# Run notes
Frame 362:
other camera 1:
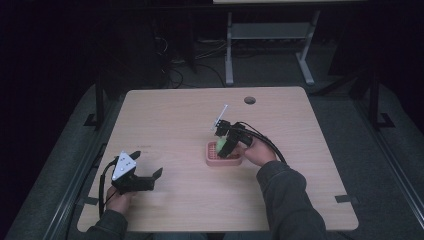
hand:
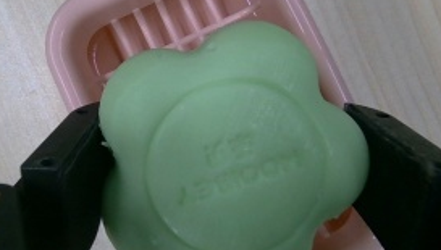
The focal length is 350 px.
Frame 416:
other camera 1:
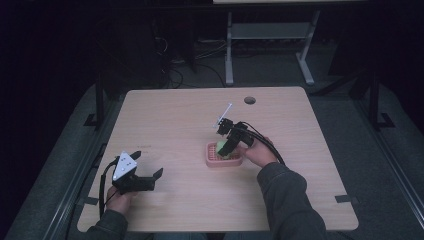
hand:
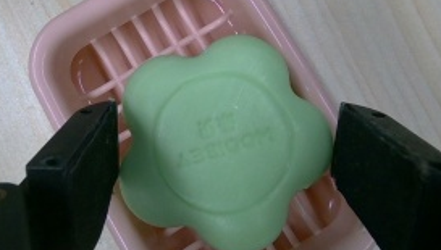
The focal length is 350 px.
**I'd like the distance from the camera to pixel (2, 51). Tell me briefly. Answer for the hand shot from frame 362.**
13.6 cm or so.

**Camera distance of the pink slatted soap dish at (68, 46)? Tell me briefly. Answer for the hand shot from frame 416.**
About 11.2 cm.

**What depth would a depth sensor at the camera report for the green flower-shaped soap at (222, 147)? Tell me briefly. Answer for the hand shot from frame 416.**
Depth: 9.4 cm.

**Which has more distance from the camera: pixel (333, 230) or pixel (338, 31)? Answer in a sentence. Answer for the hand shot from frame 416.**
I'd go with pixel (338, 31).

